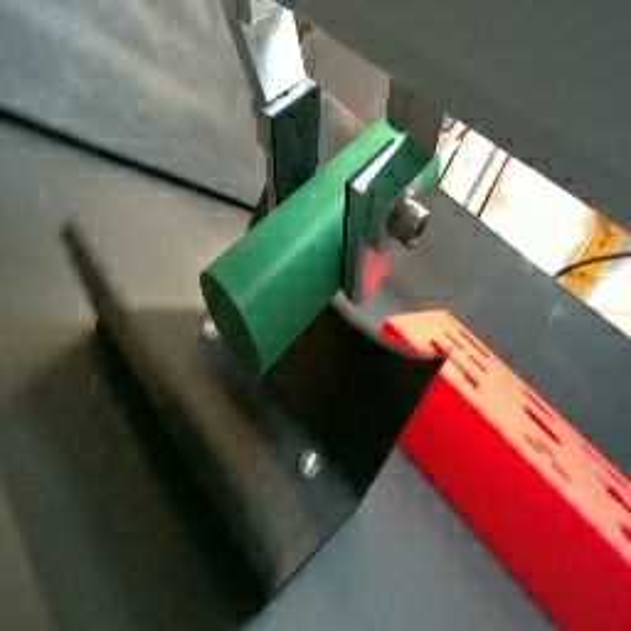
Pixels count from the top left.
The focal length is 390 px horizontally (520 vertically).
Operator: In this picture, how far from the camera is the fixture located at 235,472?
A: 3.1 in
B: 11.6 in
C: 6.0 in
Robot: C
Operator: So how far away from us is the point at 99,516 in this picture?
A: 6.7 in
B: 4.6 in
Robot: B
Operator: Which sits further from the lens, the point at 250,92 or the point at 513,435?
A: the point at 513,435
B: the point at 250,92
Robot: B
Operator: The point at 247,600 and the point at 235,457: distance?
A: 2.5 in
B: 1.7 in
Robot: B
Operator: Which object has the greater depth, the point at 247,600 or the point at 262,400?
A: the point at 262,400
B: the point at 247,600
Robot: A
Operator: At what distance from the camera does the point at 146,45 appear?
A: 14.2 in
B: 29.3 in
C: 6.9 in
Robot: A
